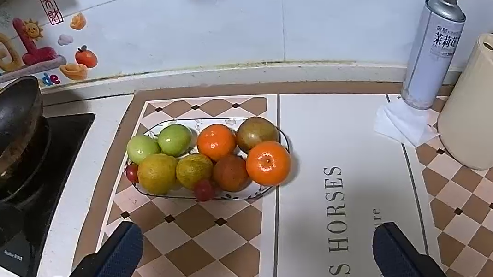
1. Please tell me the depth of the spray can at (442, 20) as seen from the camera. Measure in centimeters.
That's 35.5 cm.
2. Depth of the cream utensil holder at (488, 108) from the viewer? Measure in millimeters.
I'd estimate 326 mm.
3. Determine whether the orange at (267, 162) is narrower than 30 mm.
no
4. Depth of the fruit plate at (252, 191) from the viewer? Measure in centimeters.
The depth is 41.9 cm.
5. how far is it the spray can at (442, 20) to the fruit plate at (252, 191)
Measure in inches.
16.2 in or so.
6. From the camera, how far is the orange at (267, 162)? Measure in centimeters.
The camera is 37.9 cm from the orange at (267, 162).
